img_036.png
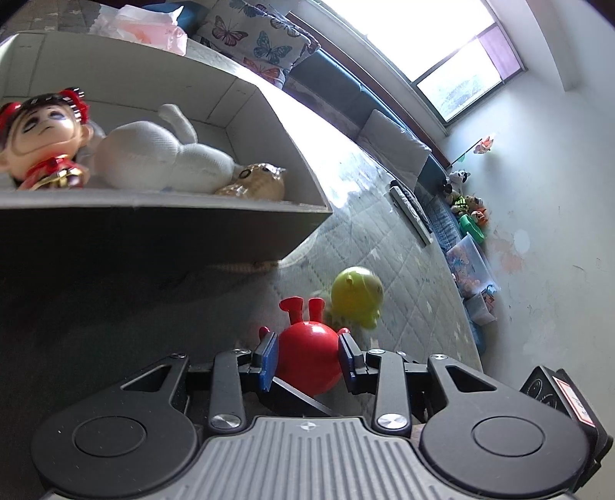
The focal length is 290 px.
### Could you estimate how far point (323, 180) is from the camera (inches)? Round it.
16 inches

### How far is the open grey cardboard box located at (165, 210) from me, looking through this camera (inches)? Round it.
5 inches

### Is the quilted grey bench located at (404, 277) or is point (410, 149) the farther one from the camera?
Point (410, 149)

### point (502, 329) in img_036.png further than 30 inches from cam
Yes

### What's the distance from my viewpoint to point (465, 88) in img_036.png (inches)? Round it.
88 inches

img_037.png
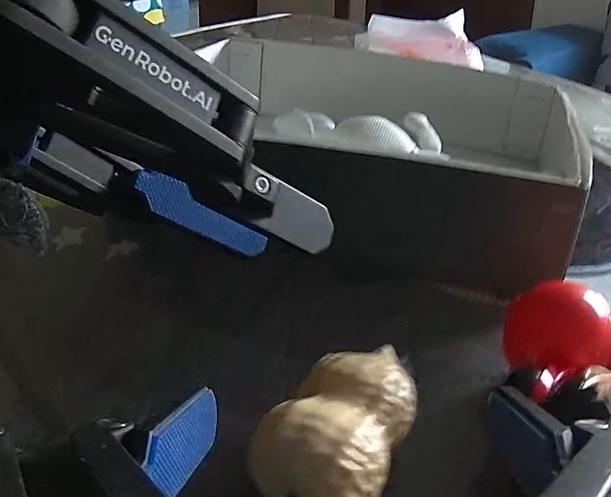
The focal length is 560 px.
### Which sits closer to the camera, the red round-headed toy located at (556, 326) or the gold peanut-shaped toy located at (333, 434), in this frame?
The gold peanut-shaped toy

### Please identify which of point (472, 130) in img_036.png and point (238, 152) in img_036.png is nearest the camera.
Point (238, 152) in img_036.png

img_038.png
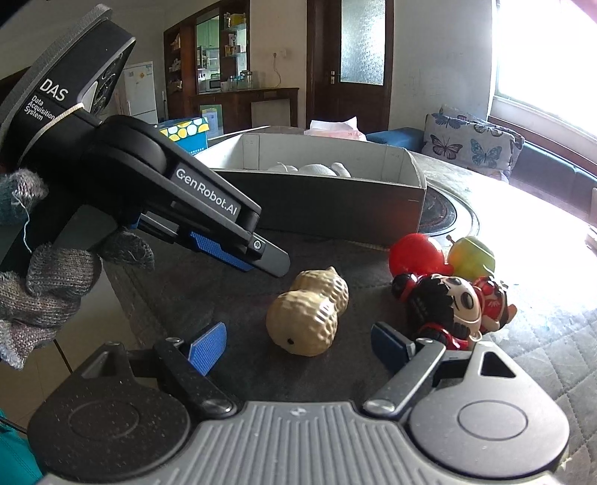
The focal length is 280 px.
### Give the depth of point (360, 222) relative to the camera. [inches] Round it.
11 inches

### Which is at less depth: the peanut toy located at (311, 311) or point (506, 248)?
The peanut toy located at (311, 311)

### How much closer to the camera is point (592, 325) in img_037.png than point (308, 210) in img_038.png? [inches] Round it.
3 inches

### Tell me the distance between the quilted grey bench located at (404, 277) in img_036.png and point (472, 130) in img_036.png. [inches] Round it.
110 inches

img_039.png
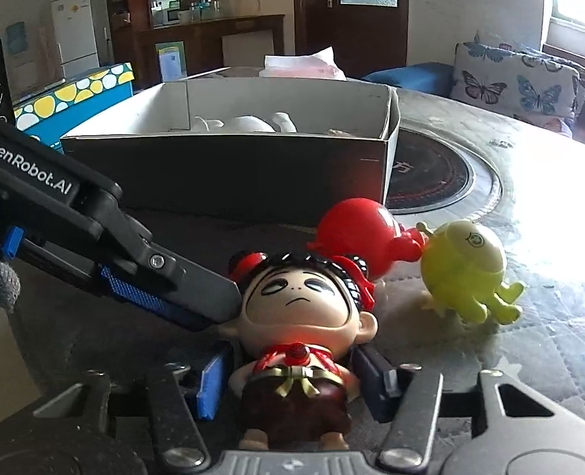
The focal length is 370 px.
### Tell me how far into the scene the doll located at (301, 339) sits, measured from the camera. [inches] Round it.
5 inches

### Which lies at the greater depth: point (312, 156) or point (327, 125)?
Point (327, 125)

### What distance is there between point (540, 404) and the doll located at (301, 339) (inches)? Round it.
3 inches

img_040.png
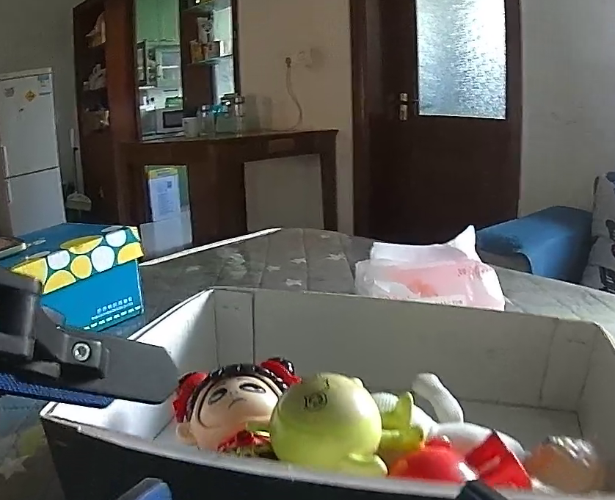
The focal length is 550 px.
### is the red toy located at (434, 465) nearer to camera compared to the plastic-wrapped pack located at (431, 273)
Yes

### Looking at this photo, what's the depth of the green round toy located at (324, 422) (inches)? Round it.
8 inches

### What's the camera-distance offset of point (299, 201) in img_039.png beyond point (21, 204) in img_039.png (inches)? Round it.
6 inches

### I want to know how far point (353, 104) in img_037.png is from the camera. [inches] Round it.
17 inches

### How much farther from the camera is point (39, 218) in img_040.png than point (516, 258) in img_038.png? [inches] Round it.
142 inches

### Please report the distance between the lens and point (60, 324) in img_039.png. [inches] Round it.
8 inches

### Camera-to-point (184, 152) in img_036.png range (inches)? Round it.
7 inches

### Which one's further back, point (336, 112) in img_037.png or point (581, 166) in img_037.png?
Point (336, 112) in img_037.png

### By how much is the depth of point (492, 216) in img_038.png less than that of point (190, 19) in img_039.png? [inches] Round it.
79 inches

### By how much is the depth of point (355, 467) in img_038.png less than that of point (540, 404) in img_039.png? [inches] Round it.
1 inch

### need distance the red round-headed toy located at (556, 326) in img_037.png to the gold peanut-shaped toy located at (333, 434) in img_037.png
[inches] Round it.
4 inches

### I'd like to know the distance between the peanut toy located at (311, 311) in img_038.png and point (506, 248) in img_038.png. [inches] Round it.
12 inches

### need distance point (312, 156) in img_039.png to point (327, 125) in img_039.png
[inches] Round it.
7 inches

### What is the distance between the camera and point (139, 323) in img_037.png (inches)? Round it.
10 inches

